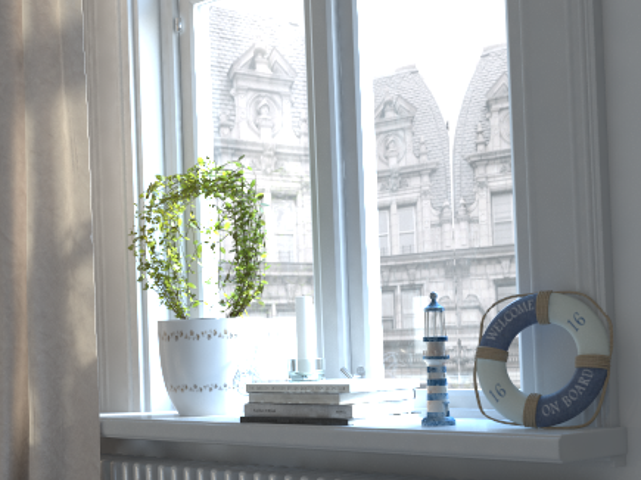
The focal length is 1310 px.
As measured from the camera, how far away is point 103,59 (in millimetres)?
3138

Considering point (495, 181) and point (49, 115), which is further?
point (49, 115)

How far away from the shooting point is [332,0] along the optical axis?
9.02 ft

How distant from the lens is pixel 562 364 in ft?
7.25

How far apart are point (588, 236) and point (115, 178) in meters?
1.31

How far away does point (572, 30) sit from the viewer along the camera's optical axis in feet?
7.27

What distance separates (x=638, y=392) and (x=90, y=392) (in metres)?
1.24

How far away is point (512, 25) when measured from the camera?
90.8 inches

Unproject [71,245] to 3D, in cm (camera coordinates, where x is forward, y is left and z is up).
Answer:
(288, 55, -1)

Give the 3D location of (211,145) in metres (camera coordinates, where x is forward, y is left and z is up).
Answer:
(3.07, 0.26, 0.22)

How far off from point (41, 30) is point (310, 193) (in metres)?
0.72

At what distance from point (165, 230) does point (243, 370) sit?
551 mm

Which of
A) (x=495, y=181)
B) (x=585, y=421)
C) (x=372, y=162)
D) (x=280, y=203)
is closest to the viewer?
(x=585, y=421)

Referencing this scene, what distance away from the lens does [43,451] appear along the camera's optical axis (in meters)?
2.87

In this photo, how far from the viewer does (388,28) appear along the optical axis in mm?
2695

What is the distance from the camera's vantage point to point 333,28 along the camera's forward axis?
2744mm

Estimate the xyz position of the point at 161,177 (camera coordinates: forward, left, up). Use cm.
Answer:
(291, 36, 14)

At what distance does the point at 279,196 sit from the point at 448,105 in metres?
0.50

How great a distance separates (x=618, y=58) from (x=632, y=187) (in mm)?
212

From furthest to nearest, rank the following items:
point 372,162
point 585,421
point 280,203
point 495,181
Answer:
point 280,203 → point 372,162 → point 495,181 → point 585,421

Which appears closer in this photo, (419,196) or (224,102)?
(419,196)

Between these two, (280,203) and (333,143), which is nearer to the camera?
(333,143)

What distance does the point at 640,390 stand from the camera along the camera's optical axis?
2.13m
